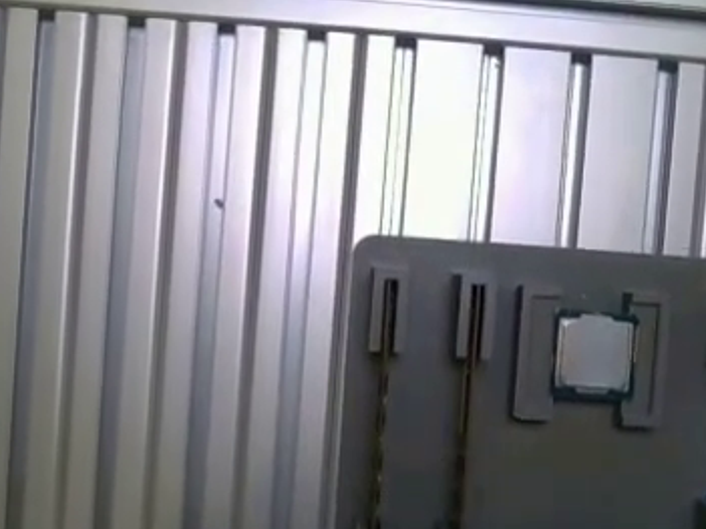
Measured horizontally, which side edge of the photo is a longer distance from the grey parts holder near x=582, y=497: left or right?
Left
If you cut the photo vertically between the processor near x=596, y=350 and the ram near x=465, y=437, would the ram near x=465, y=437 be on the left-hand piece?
Yes
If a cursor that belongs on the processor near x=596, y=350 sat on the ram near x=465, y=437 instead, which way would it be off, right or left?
Left
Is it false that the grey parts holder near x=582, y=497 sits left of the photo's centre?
Yes
